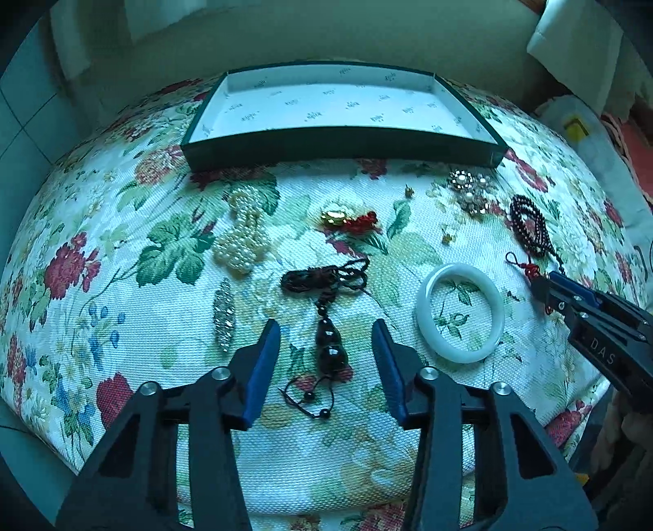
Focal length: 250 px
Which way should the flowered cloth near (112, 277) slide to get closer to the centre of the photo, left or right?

right

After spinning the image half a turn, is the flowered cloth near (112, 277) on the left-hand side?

no

